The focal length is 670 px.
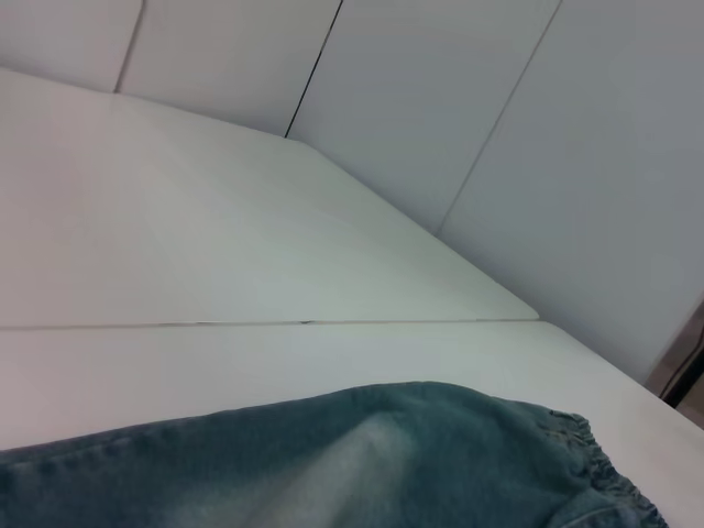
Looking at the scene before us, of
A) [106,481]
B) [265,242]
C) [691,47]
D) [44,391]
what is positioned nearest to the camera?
[106,481]

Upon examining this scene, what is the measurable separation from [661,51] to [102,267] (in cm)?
77.4

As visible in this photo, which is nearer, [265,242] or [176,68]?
[265,242]

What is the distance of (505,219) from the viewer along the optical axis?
1038mm

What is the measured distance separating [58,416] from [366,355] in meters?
0.287

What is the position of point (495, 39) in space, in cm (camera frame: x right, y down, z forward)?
(23.5, -36.0, 105.4)

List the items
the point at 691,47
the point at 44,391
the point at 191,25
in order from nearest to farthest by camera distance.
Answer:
the point at 44,391, the point at 691,47, the point at 191,25

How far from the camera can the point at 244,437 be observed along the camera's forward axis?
1.274ft

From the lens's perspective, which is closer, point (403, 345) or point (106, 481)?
point (106, 481)

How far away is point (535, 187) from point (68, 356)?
2.536ft

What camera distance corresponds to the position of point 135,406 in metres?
0.393

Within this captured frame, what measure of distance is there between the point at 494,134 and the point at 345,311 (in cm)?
52.6

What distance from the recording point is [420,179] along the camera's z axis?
113.7cm

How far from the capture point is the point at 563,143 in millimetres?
983

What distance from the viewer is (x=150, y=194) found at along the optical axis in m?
0.704

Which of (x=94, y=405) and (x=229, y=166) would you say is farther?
(x=229, y=166)

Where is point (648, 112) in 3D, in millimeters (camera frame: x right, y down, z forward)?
(408, -211, 911)

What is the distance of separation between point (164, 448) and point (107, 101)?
0.718m

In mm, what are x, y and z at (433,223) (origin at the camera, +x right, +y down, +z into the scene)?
(148, -75, 1118)

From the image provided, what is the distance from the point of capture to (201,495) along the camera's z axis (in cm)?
34.7

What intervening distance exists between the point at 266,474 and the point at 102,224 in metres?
0.312

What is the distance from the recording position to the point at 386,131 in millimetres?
1182

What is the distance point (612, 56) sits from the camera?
0.942 meters
